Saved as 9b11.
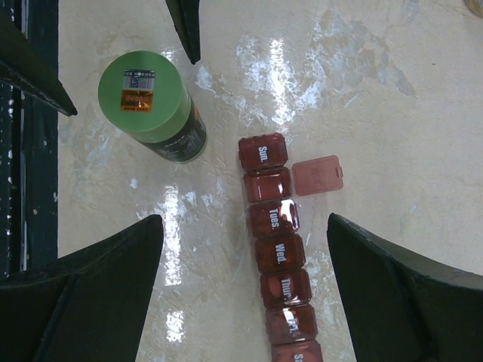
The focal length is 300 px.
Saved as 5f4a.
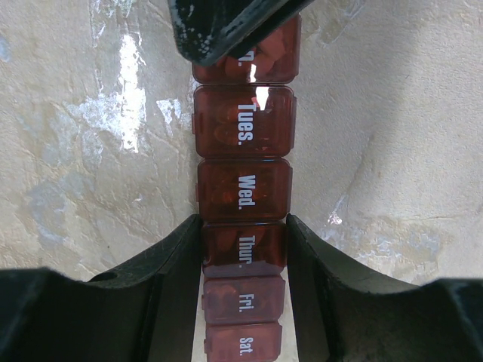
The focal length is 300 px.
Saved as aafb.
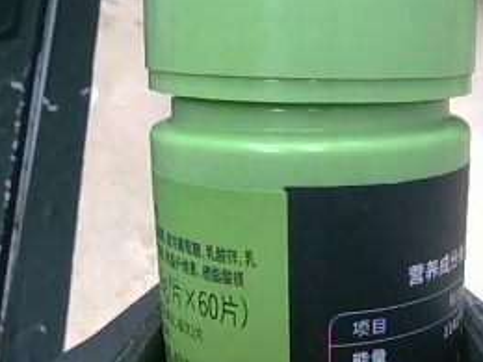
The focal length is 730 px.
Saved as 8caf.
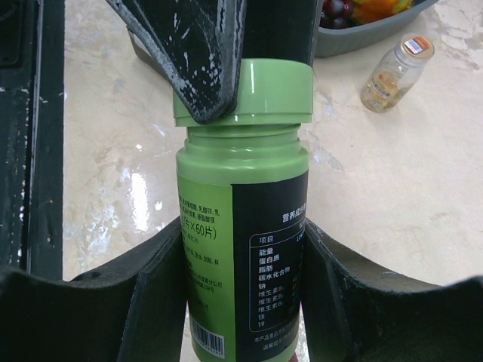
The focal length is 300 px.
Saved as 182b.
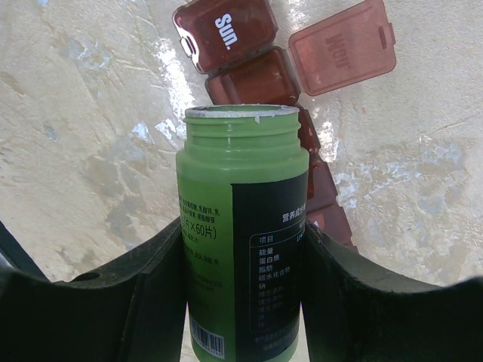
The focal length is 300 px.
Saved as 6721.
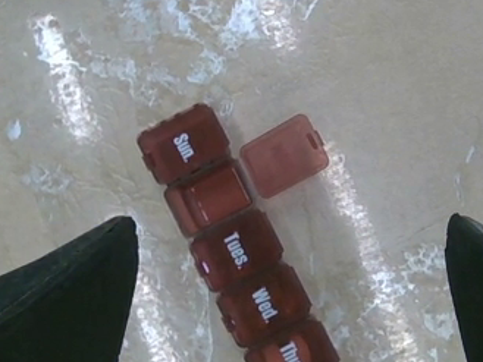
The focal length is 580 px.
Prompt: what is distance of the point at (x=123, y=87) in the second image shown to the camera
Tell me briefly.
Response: It's about 12.7 cm away.

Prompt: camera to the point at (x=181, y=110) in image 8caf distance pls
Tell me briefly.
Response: Depth: 9.2 cm.

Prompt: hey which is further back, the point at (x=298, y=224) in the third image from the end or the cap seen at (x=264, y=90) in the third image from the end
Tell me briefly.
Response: The point at (x=298, y=224) in the third image from the end is farther.

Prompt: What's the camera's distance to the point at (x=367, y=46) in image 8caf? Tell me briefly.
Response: Roughly 44.0 cm from the viewpoint.

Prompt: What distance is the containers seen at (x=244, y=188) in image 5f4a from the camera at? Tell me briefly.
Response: 12.3 cm.

